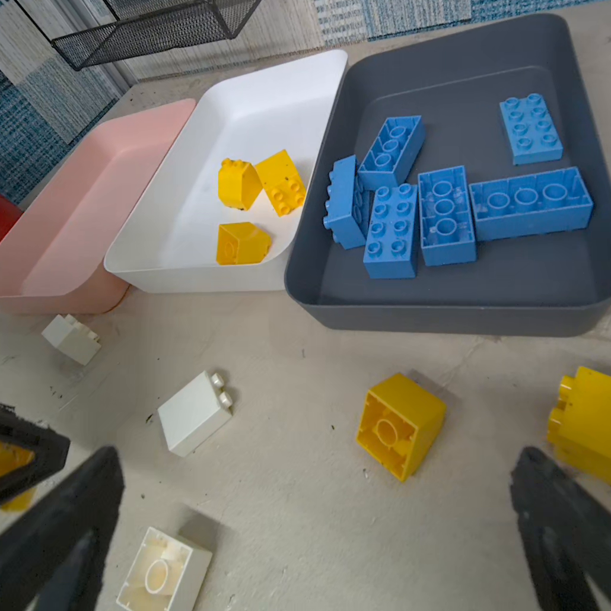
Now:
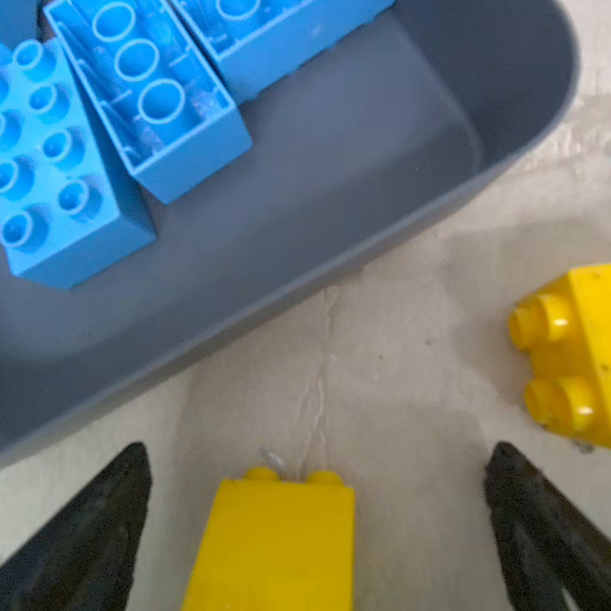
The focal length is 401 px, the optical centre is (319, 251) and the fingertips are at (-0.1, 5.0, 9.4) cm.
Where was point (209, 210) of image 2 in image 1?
[442, 277]
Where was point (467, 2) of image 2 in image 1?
[608, 243]
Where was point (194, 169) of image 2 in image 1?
[445, 258]
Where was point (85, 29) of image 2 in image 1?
[429, 187]
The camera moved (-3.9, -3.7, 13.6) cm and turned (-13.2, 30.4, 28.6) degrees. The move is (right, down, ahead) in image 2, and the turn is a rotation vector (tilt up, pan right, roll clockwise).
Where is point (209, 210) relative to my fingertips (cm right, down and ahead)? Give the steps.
In image 1: (442, 277)
Lens distortion: small, but non-square pixels can throw off triangulation
Estimated depth ≈ 12.4 cm
Right of the camera = (x − centre x) × depth ÷ focal length = (209 − 319) × 12.4 ÷ 401 = -3.4 cm
Down from the camera = (y − centre y) × depth ÷ focal length = (210 − 251) × 12.4 ÷ 401 = -1.3 cm
From the fingertips = (right, down, depth) − fingertips = (-3.4, -1.3, 12.4) − (-0.1, 5.0, 9.4) = (-3.3, -6.3, 3.0) cm
Between the fingers? no
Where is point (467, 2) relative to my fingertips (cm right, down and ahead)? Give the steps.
In image 1: (608, 243)
Lens distortion: small
Corrected for the turn = (608, 243) rotated by (13.2, -30.4, -28.6) degrees = (317, 87)
Disparity in x = 317 − 467 = -150 px
Pixels from centre = 317 − 319 = -2 px
Depth = (focal length × move right − pixels from centre × move ahead) ÷ disparity = (401 × (-3.9) − (-2) × 13.6) ÷ (-150) = (-1563.9 − (-27.2)) ÷ (-150) = -1536.7 ÷ (-150) = 10.2 cm
Right of the camera ≈ 3.8 cm
Down from the camera ≈ -6.0 cm
From the fingertips = (right, down, depth) − fingertips = (3.8, -6.0, 10.2) − (-0.1, 5.0, 9.4) = (3.9, -11.0, 0.8) cm
Between the fingers? no
